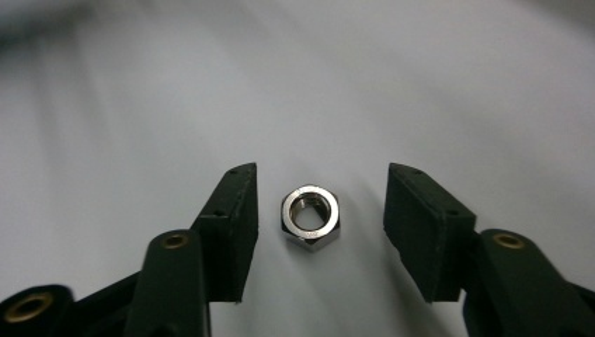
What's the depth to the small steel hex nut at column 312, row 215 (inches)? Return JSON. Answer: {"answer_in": 4.7}
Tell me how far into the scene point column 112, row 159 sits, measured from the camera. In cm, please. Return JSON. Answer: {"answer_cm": 14.7}
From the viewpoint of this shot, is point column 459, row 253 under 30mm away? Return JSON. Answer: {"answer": false}
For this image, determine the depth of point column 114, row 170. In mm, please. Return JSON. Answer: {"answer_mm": 143}
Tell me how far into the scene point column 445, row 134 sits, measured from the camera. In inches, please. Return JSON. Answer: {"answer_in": 5.1}
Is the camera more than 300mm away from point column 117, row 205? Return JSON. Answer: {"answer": false}
